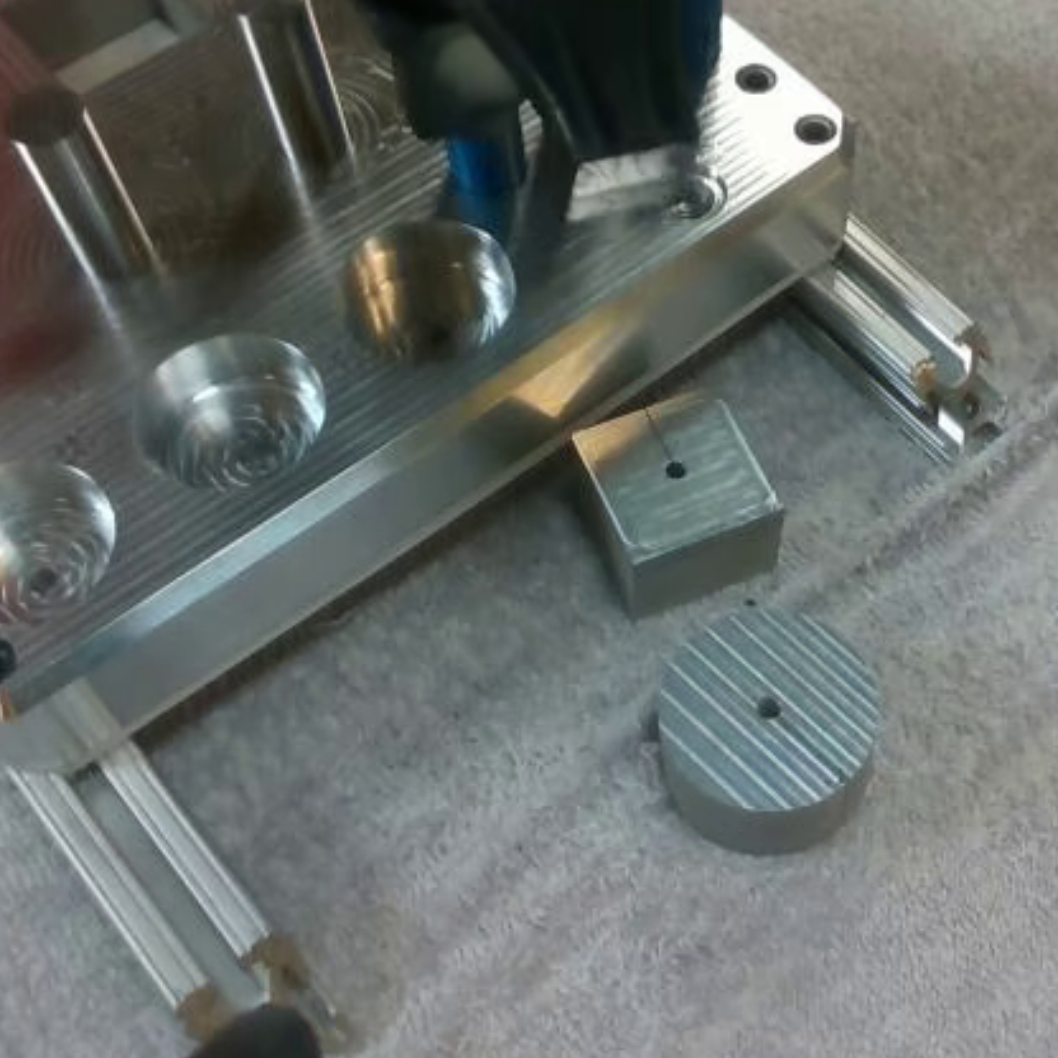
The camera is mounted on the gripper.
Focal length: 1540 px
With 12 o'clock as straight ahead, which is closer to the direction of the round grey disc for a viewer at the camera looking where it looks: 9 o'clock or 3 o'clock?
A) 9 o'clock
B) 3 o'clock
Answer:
B
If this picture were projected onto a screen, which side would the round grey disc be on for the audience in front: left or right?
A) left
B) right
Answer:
B
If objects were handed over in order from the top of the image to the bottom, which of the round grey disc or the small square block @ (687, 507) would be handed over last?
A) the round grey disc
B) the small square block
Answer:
A
